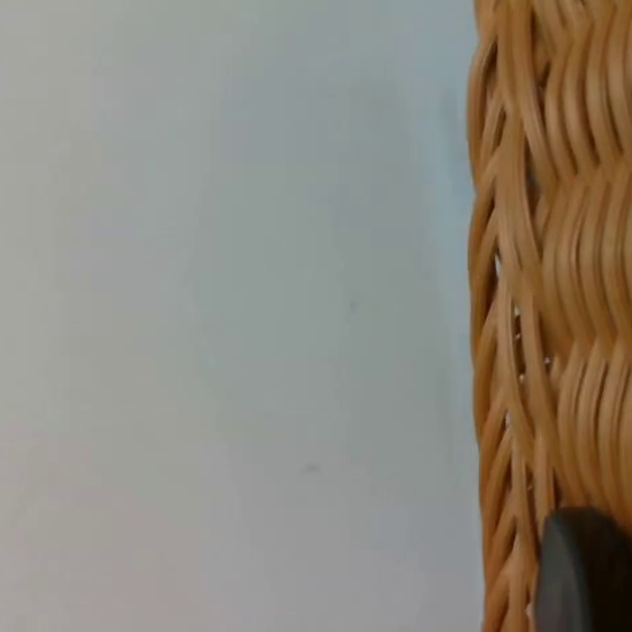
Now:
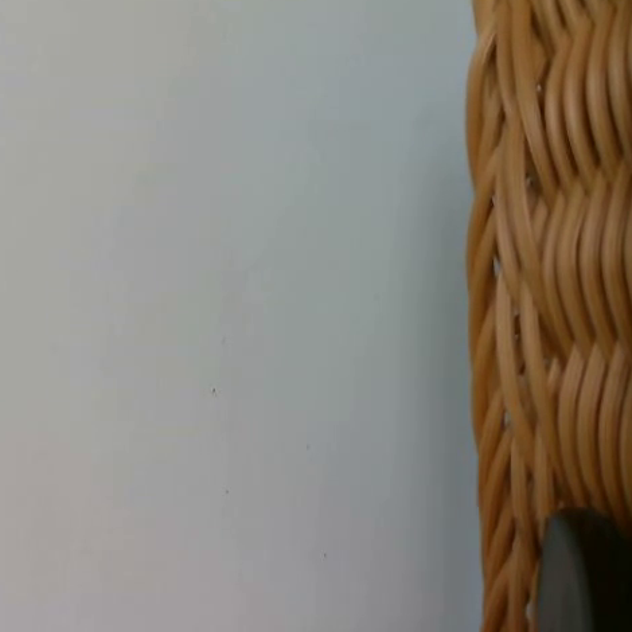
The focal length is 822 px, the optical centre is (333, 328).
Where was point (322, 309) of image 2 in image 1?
[91, 565]
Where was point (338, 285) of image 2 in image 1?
[110, 536]
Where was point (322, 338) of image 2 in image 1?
[92, 594]
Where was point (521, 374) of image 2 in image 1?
moved
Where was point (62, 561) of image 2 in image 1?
out of view
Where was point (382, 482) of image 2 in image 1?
out of view
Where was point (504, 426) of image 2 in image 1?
moved
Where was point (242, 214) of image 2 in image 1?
out of view
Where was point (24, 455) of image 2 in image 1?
out of view
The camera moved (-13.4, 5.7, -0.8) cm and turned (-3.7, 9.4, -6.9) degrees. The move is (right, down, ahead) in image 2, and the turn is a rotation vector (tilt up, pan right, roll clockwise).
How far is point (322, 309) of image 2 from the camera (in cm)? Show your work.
In image 1: (91, 565)
Lens distortion: small
Corrected for the turn = (91, 565) rotated by (3.7, -9.4, 6.9) degrees = (-85, 482)
Shift in x = -85 - 322 = -407 px
Pixels from centre = -85 - 333 = -418 px
Depth = (focal length × move right - pixels from centre × move ahead) / shift = (822 × (-13.4) - (-418) × (-0.8)) / (-407) = (-11014.8 - 334.4) / (-407) = -11349.2 / (-407) = 27.9 cm
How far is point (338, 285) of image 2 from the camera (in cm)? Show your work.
In image 1: (110, 536)
Lens distortion: small
Corrected for the turn = (110, 536) rotated by (3.7, -9.4, 6.9) degrees = (-60, 454)
Shift in x = -60 - 338 = -398 px
Pixels from centre = -60 - 333 = -393 px
Depth = (focal length × move right - pixels from centre × move ahead) / shift = (822 × (-13.4) - (-393) × (-0.8)) / (-398) = (-11014.8 - 314.4) / (-398) = -11329.2 / (-398) = 28.5 cm
